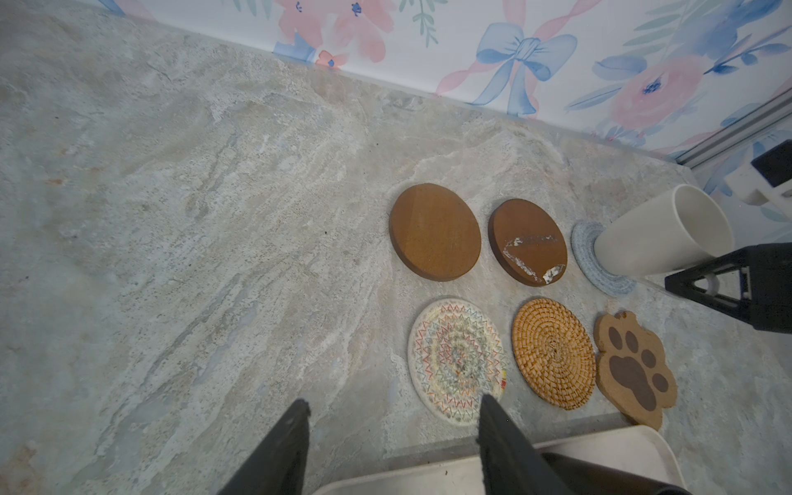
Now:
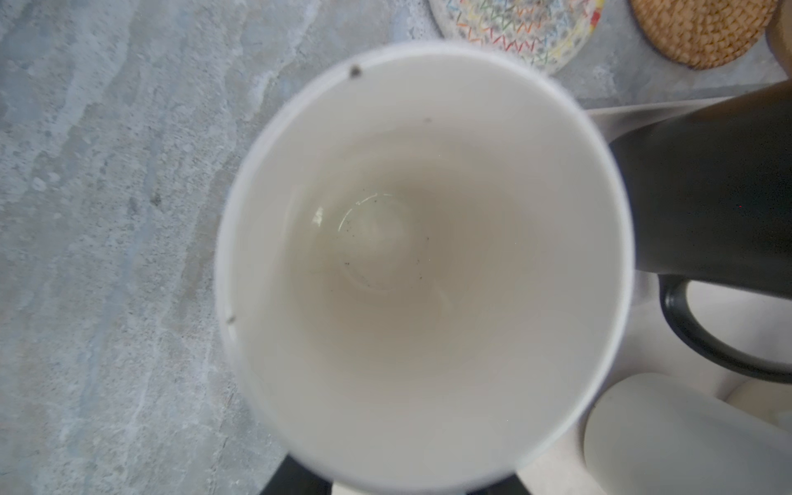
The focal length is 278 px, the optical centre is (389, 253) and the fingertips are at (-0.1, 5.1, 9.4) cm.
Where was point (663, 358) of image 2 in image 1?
out of view
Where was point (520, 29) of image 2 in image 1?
[463, 393]
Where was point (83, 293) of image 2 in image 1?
out of view
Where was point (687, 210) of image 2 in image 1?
out of view
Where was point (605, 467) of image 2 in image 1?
out of view
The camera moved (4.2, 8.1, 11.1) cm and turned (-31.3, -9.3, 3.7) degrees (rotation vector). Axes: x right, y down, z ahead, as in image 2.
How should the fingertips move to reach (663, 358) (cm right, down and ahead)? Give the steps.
In image 1: out of view, so can't triangulate
Depth ≈ 19.0 cm
Right of the camera ≈ 18.8 cm
Down from the camera ≈ 6.7 cm
From the fingertips = (right, down, depth) - fingertips = (18.8, 6.7, 19.0) - (-0.1, 5.1, 9.4) = (18.9, 1.6, 9.6) cm
Would closing now pinch that exact spot? no
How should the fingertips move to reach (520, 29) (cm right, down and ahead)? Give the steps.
In image 1: (463, 393)
Lens distortion: small, but non-square pixels can throw off triangulation
Depth ≈ 14.9 cm
Right of the camera ≈ 7.1 cm
Down from the camera ≈ -11.3 cm
From the fingertips = (right, down, depth) - fingertips = (7.1, -11.3, 14.9) - (-0.1, 5.1, 9.4) = (7.2, -16.4, 5.5) cm
Would closing now pinch that exact spot? no
